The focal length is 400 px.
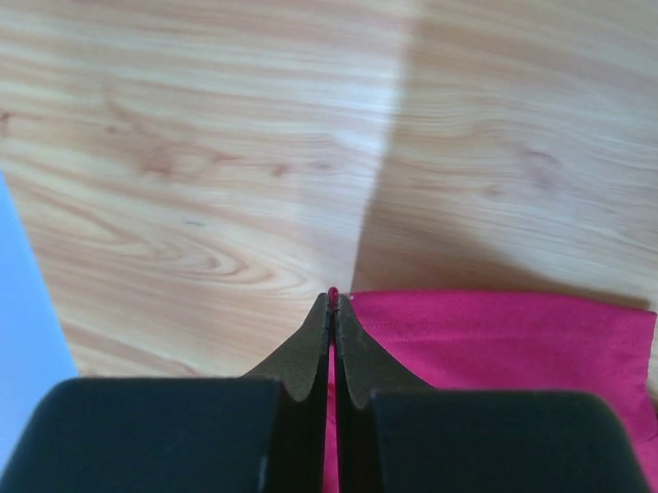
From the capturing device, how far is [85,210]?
0.784 feet

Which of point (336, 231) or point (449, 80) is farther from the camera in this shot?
point (336, 231)

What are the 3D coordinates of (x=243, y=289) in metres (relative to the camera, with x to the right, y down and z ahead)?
(-0.056, 0.024, 0.241)

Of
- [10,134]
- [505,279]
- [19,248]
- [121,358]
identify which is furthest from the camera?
[121,358]

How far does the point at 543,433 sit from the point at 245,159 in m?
0.182

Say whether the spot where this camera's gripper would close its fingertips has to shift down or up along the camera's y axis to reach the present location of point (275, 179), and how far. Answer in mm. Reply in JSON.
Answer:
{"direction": "up", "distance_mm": 54}

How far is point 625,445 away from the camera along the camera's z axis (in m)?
0.031

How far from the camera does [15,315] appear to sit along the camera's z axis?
331 mm

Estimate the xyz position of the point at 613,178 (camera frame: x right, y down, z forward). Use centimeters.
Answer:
(10.9, -2.8, 15.5)

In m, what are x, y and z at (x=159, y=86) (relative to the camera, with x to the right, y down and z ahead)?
(-0.081, -0.075, 0.183)

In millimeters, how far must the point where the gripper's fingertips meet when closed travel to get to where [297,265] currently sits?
75

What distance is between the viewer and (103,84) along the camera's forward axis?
0.190m

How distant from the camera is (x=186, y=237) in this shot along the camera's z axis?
9.06 inches

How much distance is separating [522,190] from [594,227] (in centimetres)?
3.5

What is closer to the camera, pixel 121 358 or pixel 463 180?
pixel 463 180

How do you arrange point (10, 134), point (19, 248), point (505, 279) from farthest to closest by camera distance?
1. point (19, 248)
2. point (10, 134)
3. point (505, 279)

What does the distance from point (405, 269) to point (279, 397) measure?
6.87 inches

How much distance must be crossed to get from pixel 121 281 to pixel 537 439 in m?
0.284

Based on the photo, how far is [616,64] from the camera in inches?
5.35

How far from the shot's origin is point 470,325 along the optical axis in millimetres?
204

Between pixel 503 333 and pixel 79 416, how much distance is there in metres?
0.203

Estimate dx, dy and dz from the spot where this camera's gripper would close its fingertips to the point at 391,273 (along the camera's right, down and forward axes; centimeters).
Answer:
(3.0, -0.8, 5.8)

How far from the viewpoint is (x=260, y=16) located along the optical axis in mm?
156

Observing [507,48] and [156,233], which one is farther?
[156,233]

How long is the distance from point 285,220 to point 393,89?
0.083 meters

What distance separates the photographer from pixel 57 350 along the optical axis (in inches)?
13.54

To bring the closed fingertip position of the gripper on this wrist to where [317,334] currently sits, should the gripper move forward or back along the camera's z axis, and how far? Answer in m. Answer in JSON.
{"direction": "back", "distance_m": 0.046}
